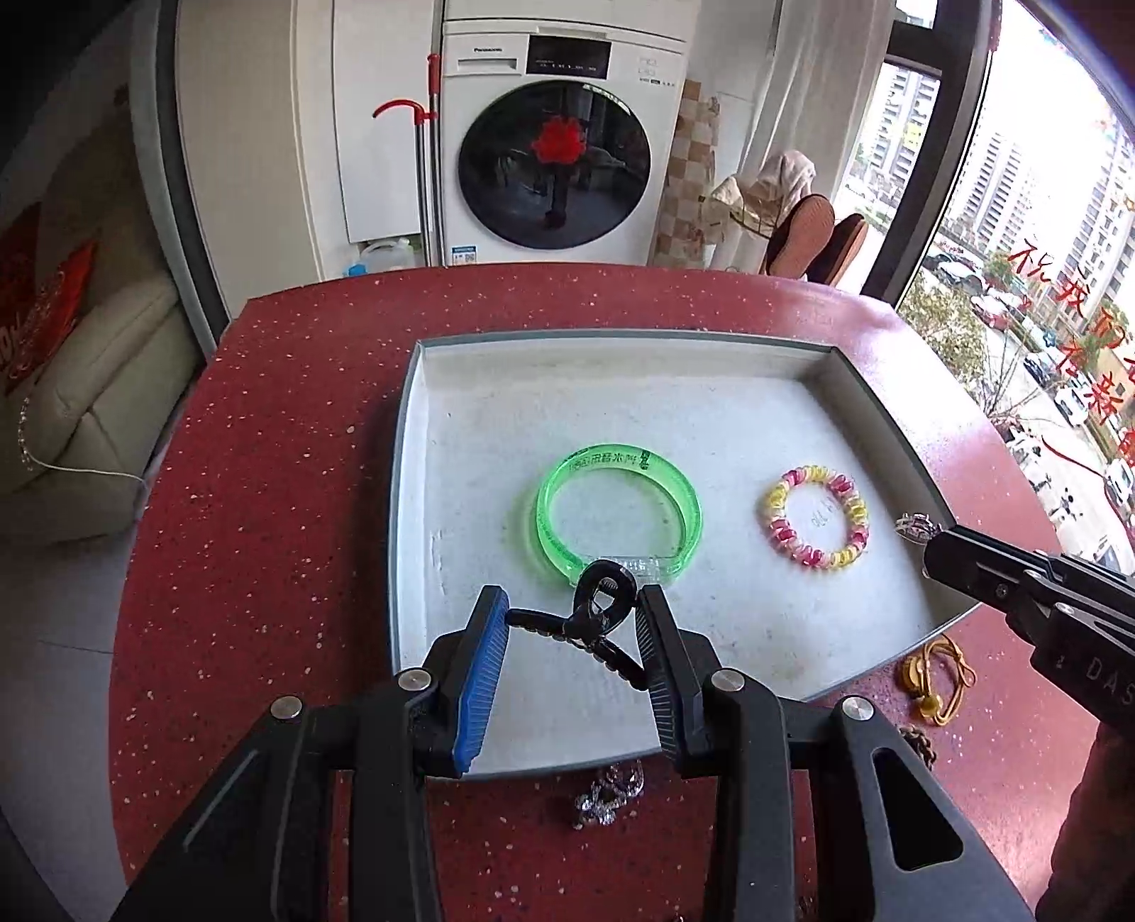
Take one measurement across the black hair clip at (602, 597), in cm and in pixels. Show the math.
Physical size ≈ 2.5 cm
Endpoints: (578, 647), (619, 565)
Apparent size = √((619 − 578)² + (647 − 565)²) = 92 px
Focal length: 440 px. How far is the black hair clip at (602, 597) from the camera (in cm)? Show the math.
Distance = focal length × physical size / apparent size = 440 × 2.5 / 92 = 12.0 cm
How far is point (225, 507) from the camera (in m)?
0.189
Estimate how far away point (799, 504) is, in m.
0.219
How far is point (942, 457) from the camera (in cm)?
27.3
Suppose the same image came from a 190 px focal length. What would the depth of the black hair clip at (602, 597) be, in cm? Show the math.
Distance = focal length × physical size / apparent size = 190 × 2.5 / 92 = 5.2 cm
